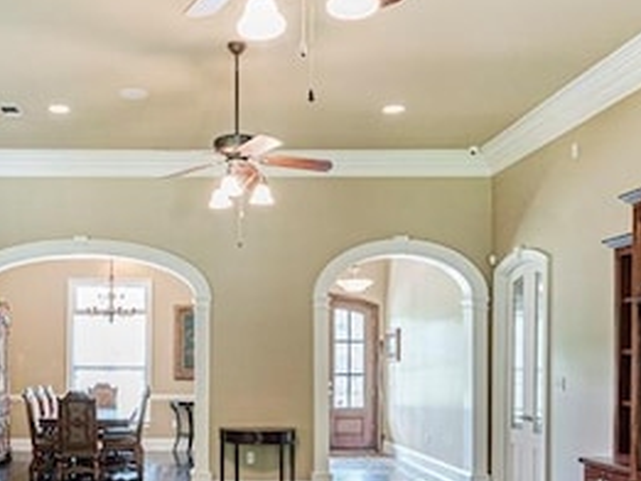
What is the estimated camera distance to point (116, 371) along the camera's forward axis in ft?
38.4

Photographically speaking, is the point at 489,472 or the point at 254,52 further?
the point at 489,472

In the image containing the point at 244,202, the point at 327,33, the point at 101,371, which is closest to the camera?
the point at 327,33

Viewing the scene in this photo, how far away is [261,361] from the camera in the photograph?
8.00 metres

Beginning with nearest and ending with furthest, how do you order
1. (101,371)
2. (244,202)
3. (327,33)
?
(327,33)
(244,202)
(101,371)

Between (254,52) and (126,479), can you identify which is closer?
(254,52)

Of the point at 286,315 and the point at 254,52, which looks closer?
the point at 254,52

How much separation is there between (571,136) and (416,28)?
225cm

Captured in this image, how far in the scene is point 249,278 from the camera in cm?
810

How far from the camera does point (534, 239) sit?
7.52 m

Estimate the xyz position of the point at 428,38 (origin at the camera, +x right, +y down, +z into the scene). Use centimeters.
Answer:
(65, -128, 546)

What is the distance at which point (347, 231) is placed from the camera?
327 inches

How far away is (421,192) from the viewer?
846 cm

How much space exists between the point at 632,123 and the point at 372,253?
2.93 m

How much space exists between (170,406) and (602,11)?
28.0 ft

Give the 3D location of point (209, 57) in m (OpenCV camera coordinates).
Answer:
(-0.79, -1.24, 5.52)

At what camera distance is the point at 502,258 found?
8.21 m

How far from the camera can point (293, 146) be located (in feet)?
26.2

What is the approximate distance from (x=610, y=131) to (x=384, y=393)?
6.97m

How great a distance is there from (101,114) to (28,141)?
3.94 feet

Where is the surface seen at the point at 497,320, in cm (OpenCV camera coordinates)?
(173, 84, 823)

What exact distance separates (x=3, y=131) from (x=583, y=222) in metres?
5.04

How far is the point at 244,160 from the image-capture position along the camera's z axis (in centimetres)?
551
